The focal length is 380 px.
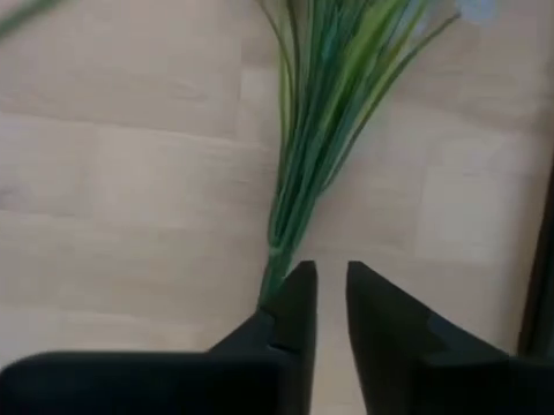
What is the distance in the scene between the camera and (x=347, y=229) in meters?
0.181

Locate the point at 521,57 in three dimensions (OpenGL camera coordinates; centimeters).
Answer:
(11.5, 7.1, -16.9)

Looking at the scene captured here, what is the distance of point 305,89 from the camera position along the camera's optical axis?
0.555 feet

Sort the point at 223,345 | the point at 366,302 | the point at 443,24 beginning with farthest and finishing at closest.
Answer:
the point at 443,24, the point at 366,302, the point at 223,345

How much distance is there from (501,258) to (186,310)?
0.159 meters

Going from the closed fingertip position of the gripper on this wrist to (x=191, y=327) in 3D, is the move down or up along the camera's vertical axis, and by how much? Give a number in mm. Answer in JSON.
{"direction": "down", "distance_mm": 41}

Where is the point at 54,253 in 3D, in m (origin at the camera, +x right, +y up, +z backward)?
(-0.108, -0.022, -0.188)

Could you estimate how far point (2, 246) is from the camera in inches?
7.41

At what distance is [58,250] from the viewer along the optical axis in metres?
0.187

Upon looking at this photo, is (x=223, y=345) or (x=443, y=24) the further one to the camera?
(x=443, y=24)

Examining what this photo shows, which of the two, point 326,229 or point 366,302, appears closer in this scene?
point 366,302

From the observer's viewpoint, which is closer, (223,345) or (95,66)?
(223,345)

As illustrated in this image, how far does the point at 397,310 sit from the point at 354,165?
0.114 m

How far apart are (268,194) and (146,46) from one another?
0.290 feet

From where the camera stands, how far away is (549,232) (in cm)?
17.3

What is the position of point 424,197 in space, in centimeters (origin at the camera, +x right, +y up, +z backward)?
(7.2, 0.5, -17.8)

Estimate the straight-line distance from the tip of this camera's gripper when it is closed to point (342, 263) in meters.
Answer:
0.077

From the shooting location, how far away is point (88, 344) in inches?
7.55

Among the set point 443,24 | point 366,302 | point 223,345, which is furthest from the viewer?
point 443,24

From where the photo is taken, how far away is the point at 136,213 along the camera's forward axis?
7.25 inches

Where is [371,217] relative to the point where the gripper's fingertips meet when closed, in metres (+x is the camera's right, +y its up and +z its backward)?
(0.029, 0.015, -0.072)

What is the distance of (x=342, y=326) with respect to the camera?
18.6 cm

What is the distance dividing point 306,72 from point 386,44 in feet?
0.127

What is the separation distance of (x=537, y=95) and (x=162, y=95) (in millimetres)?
178

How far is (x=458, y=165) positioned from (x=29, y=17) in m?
0.211

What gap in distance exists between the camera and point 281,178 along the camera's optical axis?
0.588ft

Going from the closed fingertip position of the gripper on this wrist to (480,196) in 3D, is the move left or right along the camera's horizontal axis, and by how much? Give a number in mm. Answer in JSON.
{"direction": "right", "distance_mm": 83}
